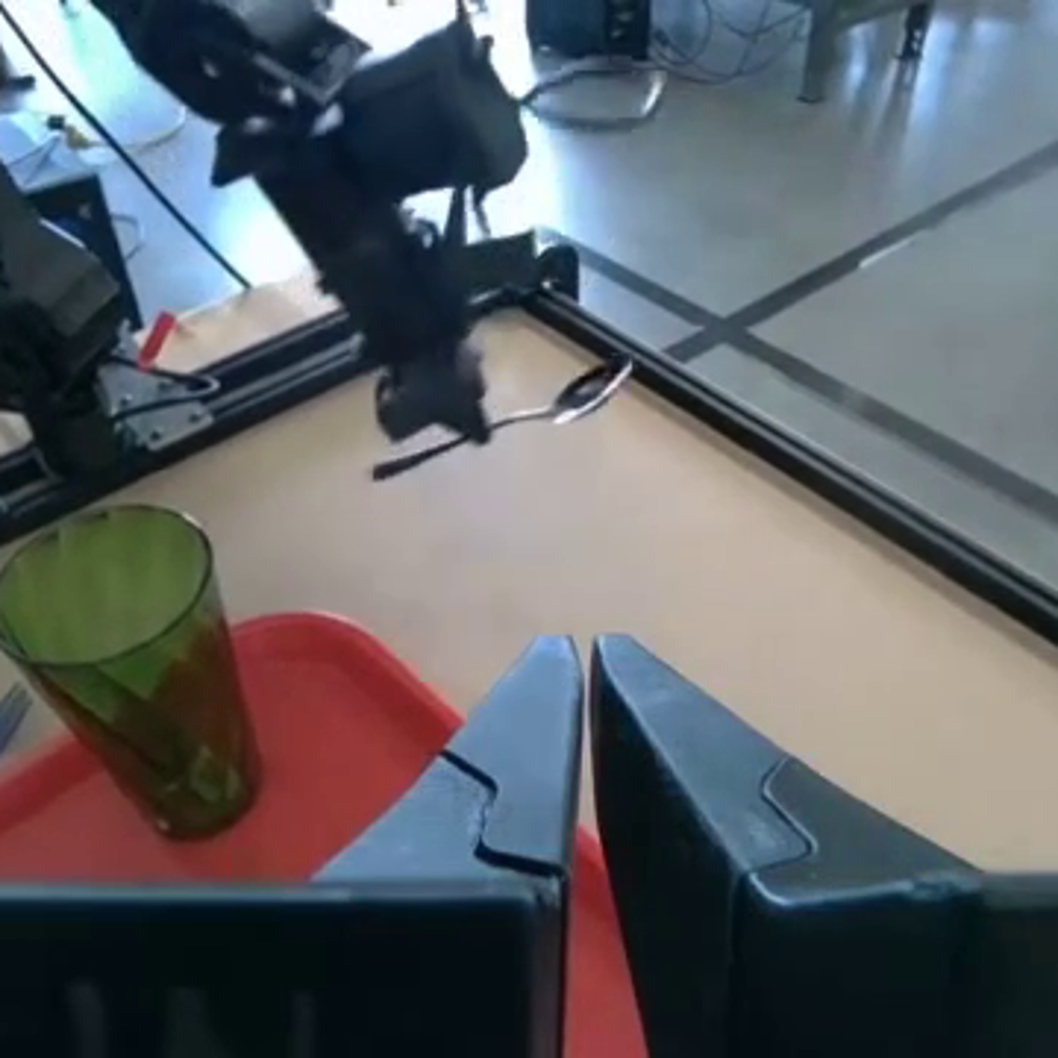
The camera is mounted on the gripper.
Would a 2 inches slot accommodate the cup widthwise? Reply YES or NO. NO.
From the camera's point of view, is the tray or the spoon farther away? The spoon.
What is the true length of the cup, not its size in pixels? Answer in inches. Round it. 6 inches.
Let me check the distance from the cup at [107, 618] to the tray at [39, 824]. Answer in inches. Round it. 5 inches.
